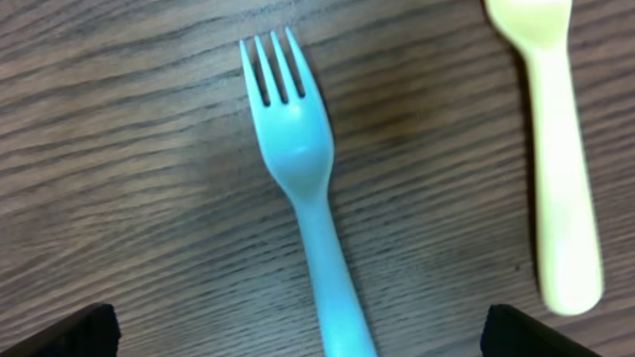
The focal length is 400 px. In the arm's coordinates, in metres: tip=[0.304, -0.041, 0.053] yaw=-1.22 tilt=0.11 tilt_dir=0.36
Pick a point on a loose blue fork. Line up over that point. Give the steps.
Loose blue fork: at (310, 208)
Where the gripper would land: (295, 222)
Offset right in the image: about 0.005 m
Offset up in the image: about 0.011 m
Image right, in the arm's axes = (cos(yaw), sin(yaw)) = (cos(-1.22), sin(-1.22)) = (0.344, -0.939)
Image up, in the arm's axes = (-sin(yaw), cos(yaw)) = (0.939, 0.344)
Move = offset right * image right + offset up * image up = 0.005 * (0.344, -0.939) + 0.011 * (0.939, 0.344) = (0.012, -0.001) m
Target = tip + move = (0.304, -0.041) + (0.012, -0.001) = (0.316, -0.042) m
Length of the move = sqrt(0.012^2 + (-0.001)^2) = 0.012 m
Lined up before moving (within 0.02 m)? 0.012 < 0.02, so yes
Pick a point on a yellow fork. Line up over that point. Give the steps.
Yellow fork: at (556, 148)
Where the gripper would land: (295, 222)
Offset right in the image: about 0.087 m
Offset up in the image: about 0.033 m
Image right, in the arm's axes = (cos(yaw), sin(yaw)) = (cos(-1.22), sin(-1.22)) = (0.344, -0.939)
Image up, in the arm's axes = (-sin(yaw), cos(yaw)) = (0.939, 0.344)
Move = offset right * image right + offset up * image up = 0.087 * (0.344, -0.939) + 0.033 * (0.939, 0.344) = (0.061, -0.070) m
Target = tip + move = (0.304, -0.041) + (0.061, -0.070) = (0.365, -0.111) m
Length of the move = sqrt(0.061^2 + (-0.070)^2) = 0.093 m
Lined up before moving (within 0.02 m)? 0.093 >= 0.02, so no
